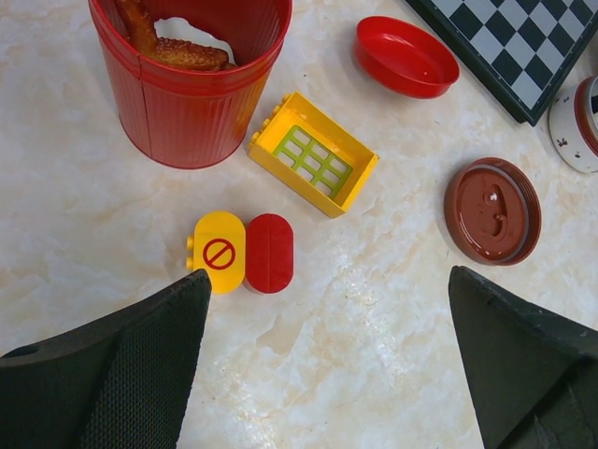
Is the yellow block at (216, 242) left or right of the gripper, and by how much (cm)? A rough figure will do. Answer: left: 9
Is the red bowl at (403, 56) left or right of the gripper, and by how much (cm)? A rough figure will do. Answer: right: 8
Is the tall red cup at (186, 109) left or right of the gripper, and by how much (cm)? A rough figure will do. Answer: left: 8
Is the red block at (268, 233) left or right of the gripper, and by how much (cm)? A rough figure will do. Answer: left: 5
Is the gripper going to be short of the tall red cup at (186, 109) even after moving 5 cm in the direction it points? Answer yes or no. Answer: yes
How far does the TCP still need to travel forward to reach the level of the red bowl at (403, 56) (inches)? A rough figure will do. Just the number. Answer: 13
